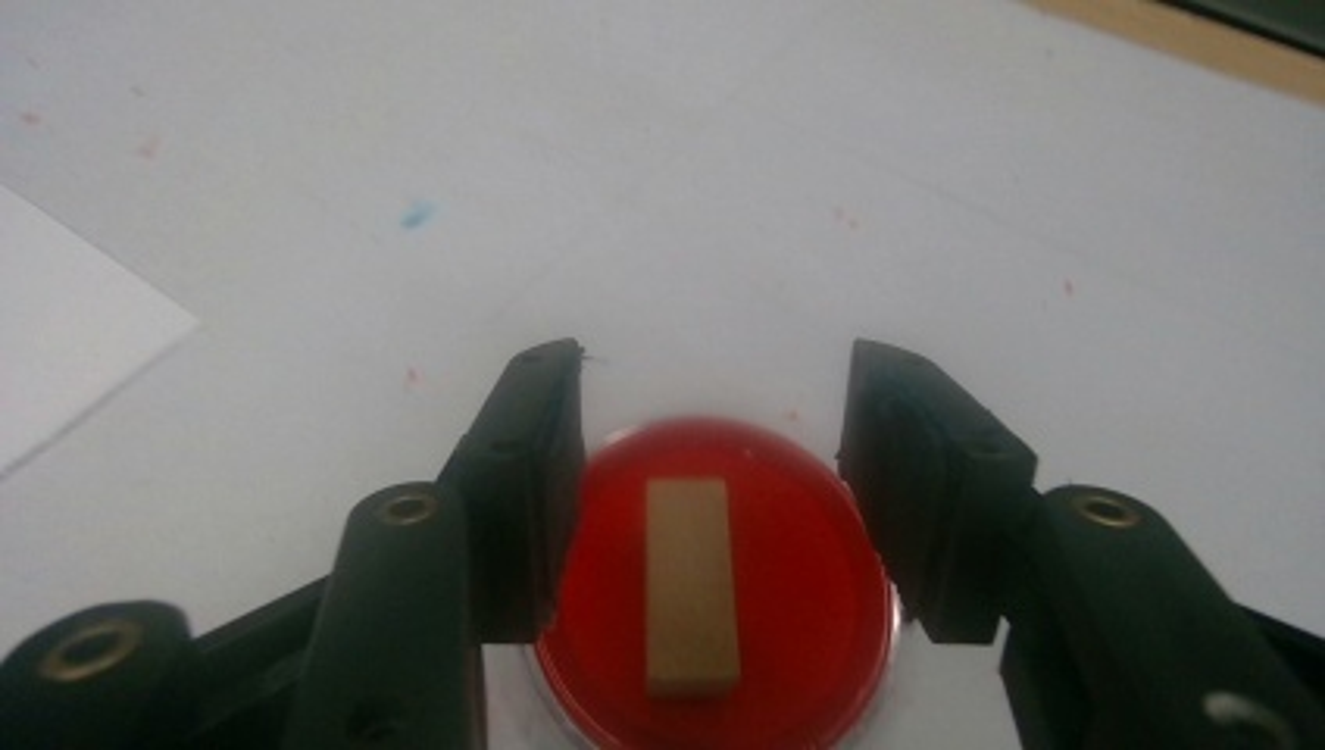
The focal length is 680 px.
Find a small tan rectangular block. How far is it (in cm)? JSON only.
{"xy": [692, 589], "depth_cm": 11.5}
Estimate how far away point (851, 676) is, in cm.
13.1
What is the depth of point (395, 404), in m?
0.175
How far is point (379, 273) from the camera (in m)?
0.198
